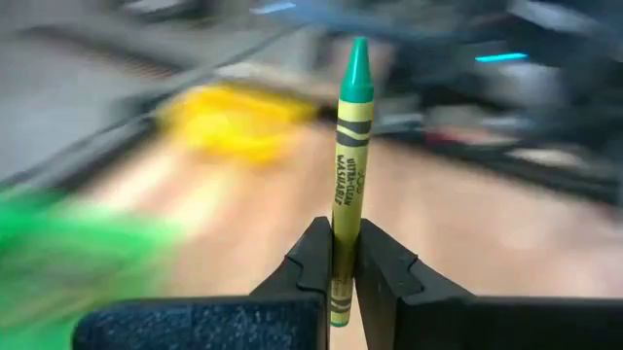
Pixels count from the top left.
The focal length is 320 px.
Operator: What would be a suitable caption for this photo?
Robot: A crayon held upright between black gripper fingers against a blurred background.
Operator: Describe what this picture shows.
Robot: A robot or hand-held gripper with dark fingers holds a green-tipped crayon with a yellow and green wrapper, while colourful things behind it are out of focus.
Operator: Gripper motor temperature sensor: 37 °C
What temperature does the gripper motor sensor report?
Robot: The gripper motor sensor reports 37 °C.
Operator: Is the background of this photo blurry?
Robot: Yes, it is blurry.
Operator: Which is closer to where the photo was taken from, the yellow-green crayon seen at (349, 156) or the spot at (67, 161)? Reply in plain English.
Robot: For the yellow-green crayon seen at (349, 156) versus the spot at (67, 161), closer to the camera is the yellow-green crayon seen at (349, 156).
